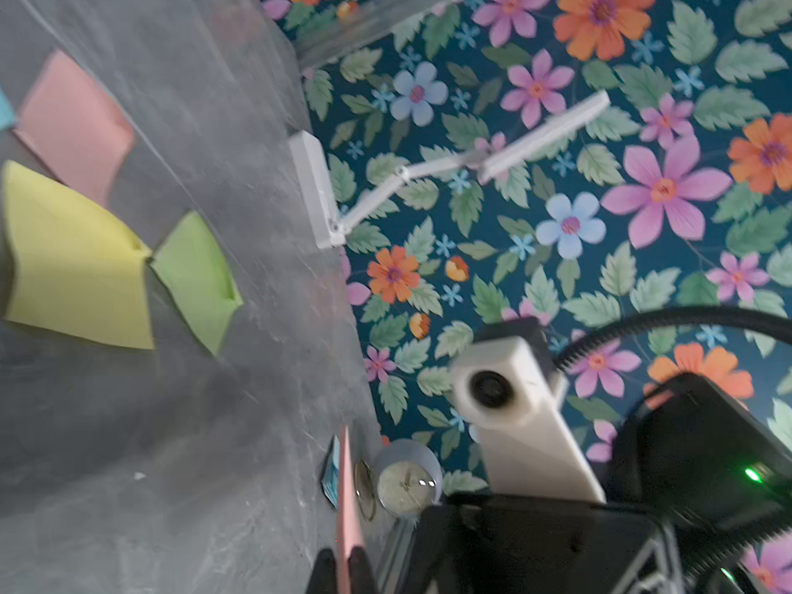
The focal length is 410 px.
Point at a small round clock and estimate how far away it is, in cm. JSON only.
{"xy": [407, 473], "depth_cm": 49.9}
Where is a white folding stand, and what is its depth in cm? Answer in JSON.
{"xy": [329, 225], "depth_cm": 55.3}
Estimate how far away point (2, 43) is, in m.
0.20
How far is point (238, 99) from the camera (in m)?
0.43
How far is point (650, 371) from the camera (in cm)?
59.0
